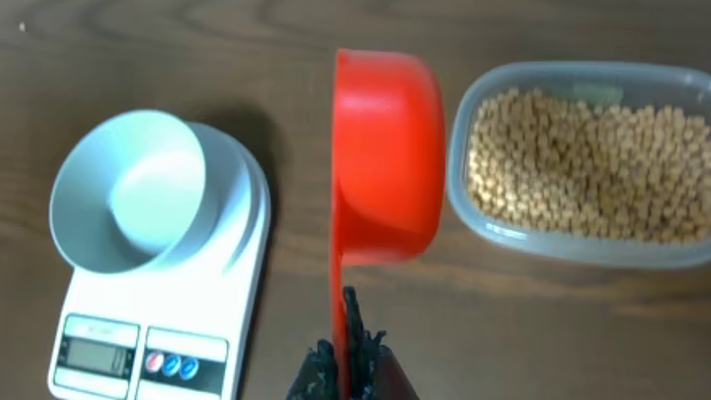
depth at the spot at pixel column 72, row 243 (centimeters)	35.4
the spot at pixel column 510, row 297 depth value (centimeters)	35.6
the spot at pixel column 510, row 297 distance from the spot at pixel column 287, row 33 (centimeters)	29.7
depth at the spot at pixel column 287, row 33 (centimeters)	47.5
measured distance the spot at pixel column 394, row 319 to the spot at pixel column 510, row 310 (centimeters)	7.8
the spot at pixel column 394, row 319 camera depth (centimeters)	36.6
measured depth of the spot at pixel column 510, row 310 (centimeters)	35.3
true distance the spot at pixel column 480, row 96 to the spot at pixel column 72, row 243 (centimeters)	29.1
